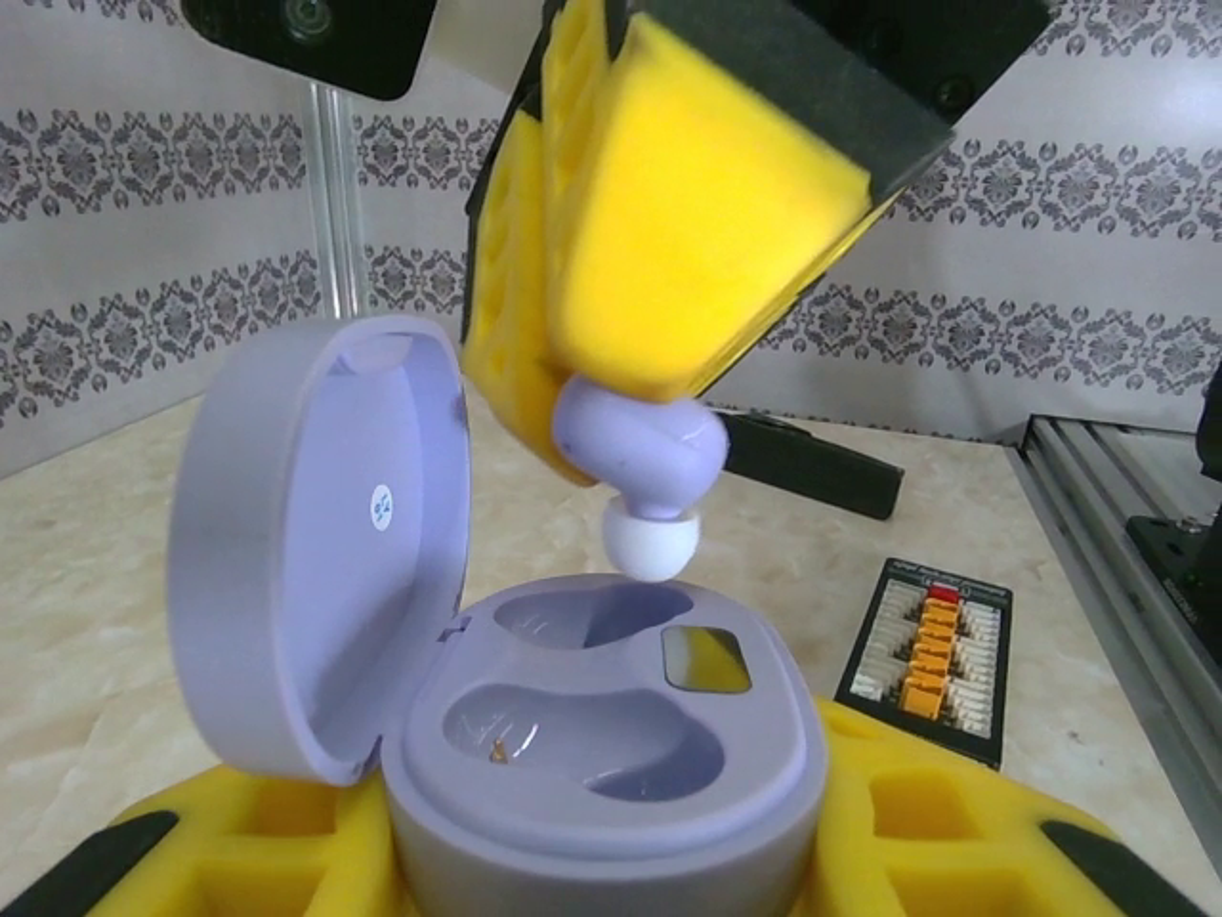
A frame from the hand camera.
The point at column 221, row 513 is 22cm above the table.
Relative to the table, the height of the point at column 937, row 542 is 0cm.
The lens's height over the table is 25cm.
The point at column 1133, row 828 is 0cm above the table.
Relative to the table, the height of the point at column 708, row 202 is 24cm.
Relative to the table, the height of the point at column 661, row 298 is 23cm.
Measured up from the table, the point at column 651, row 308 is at 23cm.
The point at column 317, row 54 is 26cm above the table.
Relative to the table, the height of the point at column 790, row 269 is 23cm.
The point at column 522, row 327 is 22cm above the table.
